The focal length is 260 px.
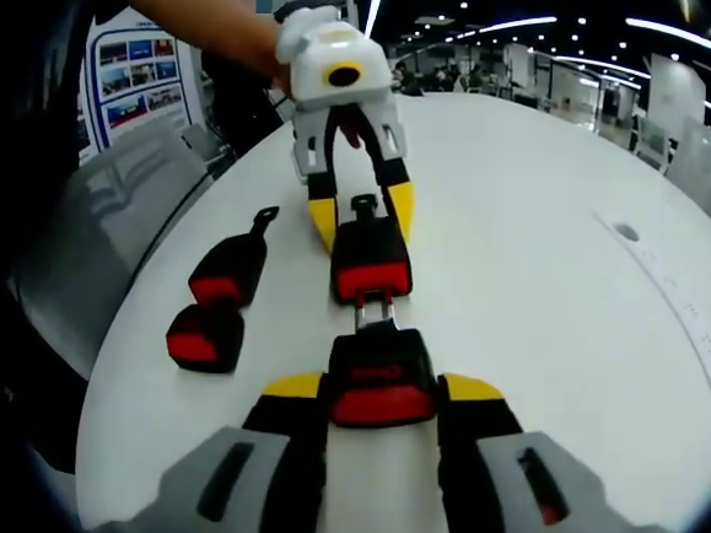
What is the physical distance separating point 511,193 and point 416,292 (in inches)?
7.77

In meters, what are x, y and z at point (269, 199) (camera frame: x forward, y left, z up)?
(0.326, 0.116, 0.089)

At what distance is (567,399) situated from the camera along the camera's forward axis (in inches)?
3.65

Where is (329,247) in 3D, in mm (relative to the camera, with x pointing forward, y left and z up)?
(201, 20, 15)

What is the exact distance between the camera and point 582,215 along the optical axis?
21.1cm

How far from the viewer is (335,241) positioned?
18.5 centimetres

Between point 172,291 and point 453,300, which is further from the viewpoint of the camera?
point 172,291

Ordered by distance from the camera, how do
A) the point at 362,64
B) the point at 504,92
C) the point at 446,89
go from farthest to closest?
the point at 446,89 → the point at 504,92 → the point at 362,64

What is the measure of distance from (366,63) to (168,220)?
39.5 centimetres

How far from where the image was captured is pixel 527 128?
1.683ft

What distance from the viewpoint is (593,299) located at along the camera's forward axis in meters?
0.133

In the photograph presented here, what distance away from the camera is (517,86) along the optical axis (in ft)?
11.701

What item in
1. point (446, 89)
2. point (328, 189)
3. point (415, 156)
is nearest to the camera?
point (328, 189)

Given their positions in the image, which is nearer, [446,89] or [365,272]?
[365,272]

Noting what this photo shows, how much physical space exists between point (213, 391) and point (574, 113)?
6340mm

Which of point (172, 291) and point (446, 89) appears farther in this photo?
point (446, 89)

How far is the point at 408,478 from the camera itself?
0.088m

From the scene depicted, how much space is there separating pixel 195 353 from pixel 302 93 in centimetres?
18.4

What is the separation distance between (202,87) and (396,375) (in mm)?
2719

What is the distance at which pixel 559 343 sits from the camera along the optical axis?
0.393 feet

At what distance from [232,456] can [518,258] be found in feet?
0.716

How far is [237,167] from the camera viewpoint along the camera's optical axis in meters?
0.496

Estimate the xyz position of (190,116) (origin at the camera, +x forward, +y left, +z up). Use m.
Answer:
(1.658, 1.493, 1.304)
